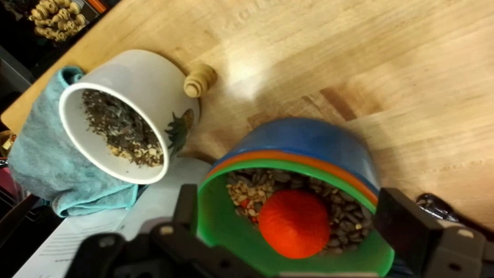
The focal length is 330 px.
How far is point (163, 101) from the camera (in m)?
0.203
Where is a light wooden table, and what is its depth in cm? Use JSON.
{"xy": [432, 98], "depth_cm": 17.3}
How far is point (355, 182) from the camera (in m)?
0.159
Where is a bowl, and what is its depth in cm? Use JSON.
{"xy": [227, 237], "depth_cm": 23.4}
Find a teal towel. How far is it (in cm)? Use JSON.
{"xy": [57, 147], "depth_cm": 32.0}
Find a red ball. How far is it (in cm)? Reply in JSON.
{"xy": [294, 223], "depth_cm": 20.0}
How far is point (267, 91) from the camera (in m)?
0.211
